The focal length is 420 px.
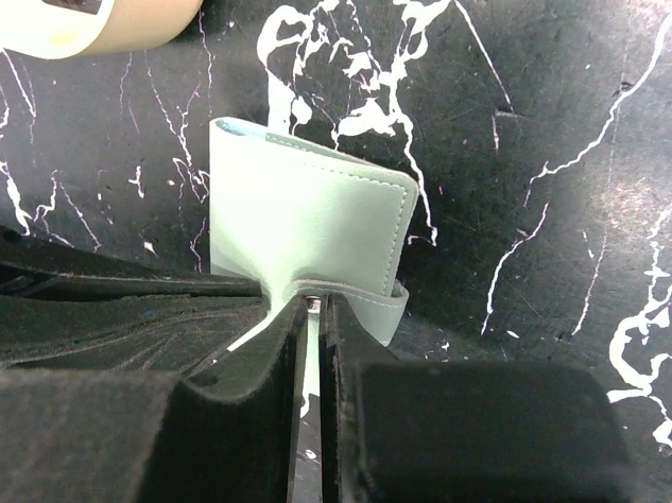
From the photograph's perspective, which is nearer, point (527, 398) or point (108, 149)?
point (527, 398)

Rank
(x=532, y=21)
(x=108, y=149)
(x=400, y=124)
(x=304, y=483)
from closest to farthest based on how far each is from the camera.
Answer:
(x=532, y=21)
(x=400, y=124)
(x=108, y=149)
(x=304, y=483)

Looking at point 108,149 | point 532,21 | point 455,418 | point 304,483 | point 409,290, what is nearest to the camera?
point 455,418

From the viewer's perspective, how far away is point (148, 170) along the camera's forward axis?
0.599ft

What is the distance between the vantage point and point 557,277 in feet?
0.433

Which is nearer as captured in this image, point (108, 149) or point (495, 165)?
point (495, 165)

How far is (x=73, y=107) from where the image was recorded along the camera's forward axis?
0.184 metres

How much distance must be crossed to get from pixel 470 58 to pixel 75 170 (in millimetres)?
186

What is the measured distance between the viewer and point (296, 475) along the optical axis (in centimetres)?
25.1

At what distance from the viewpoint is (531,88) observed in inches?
4.40

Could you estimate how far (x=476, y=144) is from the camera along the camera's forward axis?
0.124m

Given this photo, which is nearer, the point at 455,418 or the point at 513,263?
the point at 455,418

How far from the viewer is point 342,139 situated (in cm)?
14.0

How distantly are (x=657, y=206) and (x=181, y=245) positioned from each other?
0.181m

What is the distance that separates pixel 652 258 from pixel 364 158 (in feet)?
0.297

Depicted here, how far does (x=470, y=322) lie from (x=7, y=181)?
0.253 m

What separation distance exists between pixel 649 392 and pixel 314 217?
12.6 centimetres

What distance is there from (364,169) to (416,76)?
3.1 centimetres

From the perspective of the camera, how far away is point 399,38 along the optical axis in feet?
0.391

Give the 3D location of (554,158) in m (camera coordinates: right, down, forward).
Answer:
(0.062, -0.026, 0.117)

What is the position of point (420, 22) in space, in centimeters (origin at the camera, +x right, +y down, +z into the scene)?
(2.4, -6.3, 11.5)

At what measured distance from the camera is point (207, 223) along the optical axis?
0.183 m

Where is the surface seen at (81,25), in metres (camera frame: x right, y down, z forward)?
(-0.094, -0.083, 0.153)
